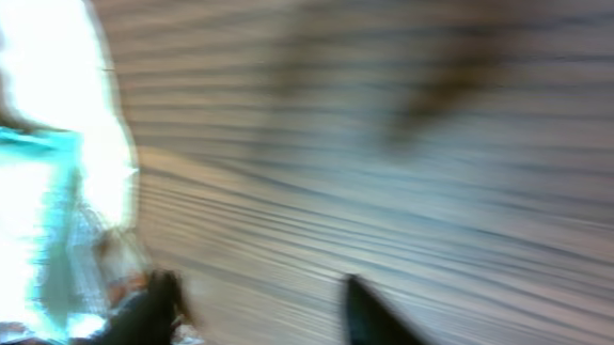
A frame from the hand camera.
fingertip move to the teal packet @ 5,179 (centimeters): 10.7 to the left, then 0.7 up, then 5.1 forward
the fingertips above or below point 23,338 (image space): above
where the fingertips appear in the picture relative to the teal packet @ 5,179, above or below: below
